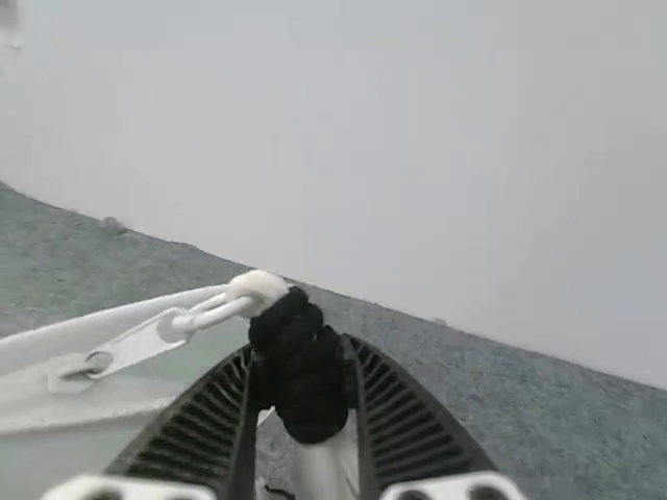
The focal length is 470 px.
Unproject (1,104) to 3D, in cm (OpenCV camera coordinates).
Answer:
(-40.3, -17.2, 55.1)

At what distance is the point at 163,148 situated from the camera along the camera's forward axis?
0.51 metres

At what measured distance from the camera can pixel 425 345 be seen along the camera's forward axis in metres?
0.44

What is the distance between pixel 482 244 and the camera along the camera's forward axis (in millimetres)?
446

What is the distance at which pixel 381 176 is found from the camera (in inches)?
17.64

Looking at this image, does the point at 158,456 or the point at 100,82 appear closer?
the point at 158,456

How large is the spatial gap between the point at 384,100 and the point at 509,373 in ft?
0.88

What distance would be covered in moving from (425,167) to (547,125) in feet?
0.35

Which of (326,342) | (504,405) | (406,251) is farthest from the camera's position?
(406,251)

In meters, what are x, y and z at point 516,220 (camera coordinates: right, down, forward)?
(0.157, -0.027, 0.426)

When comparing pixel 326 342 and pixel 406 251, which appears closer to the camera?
pixel 326 342

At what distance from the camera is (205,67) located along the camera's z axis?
458 millimetres

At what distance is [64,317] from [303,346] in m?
0.37

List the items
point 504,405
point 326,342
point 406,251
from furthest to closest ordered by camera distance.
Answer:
point 406,251 > point 504,405 > point 326,342

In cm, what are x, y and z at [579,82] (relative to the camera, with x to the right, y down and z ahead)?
(18.5, -13.1, 36.9)

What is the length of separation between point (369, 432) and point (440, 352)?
1.166 feet

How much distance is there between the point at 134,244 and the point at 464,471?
51.1 centimetres

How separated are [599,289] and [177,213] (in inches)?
17.58

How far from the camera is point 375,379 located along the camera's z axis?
109mm

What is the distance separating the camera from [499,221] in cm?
43.1

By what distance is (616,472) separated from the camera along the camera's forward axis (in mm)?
341

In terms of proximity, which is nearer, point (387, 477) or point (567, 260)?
point (387, 477)

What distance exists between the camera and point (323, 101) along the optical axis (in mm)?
438
